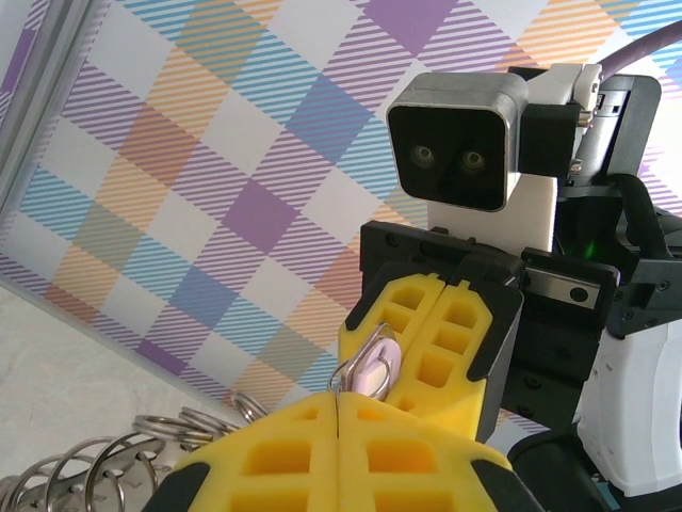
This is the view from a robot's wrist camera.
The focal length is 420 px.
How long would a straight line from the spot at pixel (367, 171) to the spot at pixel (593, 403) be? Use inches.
15.9
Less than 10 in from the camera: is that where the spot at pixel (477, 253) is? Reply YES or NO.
YES.
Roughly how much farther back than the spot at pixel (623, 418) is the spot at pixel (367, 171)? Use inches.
12.4
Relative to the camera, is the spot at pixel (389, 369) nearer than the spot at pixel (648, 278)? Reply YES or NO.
YES.
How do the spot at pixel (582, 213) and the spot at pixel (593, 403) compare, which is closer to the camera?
spot at pixel (582, 213)
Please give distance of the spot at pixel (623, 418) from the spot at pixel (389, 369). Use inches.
10.3
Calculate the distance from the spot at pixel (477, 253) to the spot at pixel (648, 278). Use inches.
4.7
